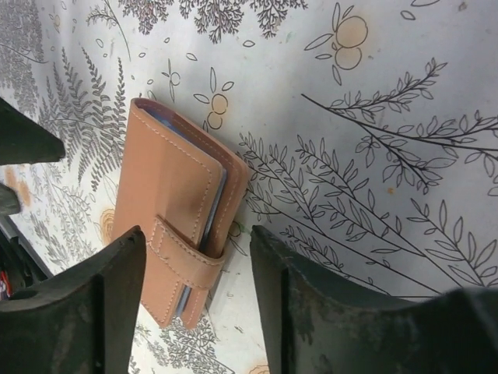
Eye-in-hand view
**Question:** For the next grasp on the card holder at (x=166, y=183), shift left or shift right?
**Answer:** left

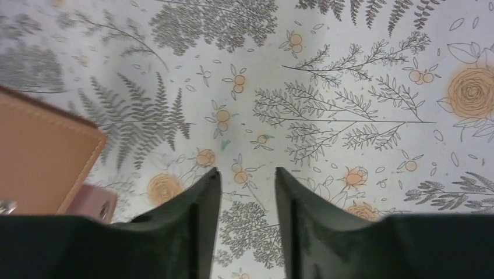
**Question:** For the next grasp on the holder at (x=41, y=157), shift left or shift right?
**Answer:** left

